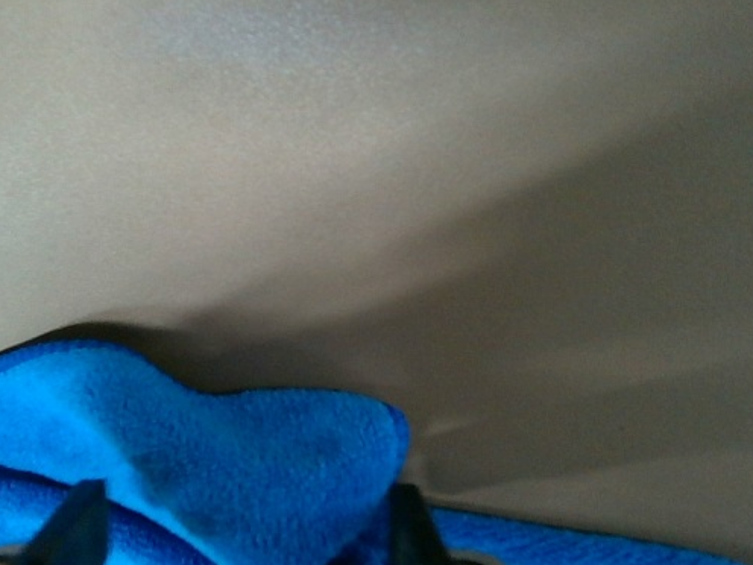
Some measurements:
### Find: distance between gripper tips and the towel seen at (248, 494). (Unit: cm) Answer in JSON.
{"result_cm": 2}

